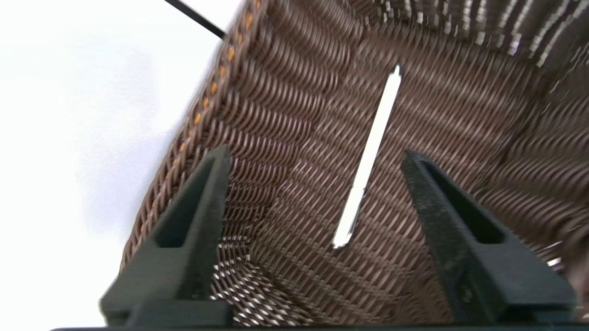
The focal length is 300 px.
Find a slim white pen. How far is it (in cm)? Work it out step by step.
Location: (368, 156)
Opposite edges: (338, 248), (400, 67)
Apparent size = √((400 - 338)² + (248 - 67)²) = 191 px
Real size ≈ 14.6 cm
Depth = focal length × real size / apparent size = 300 × 14.6 / 191 = 22.9 cm
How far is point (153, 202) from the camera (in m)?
0.19
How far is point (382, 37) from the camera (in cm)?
22.8
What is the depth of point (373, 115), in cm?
22.9
